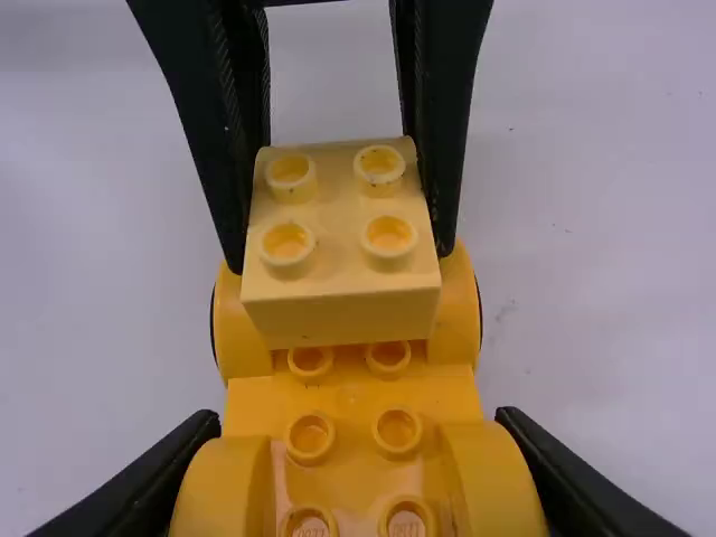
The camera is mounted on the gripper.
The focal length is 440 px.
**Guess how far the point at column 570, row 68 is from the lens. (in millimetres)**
It's 216 millimetres away.

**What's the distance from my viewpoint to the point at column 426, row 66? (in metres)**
It's roughly 0.071 metres from the lens.

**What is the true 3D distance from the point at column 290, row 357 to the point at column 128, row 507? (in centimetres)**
The distance is about 3.9 centimetres.

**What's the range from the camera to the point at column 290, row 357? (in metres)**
Roughly 0.090 metres.

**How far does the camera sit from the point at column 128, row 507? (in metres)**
About 0.058 metres.

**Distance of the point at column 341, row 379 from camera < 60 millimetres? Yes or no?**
No.

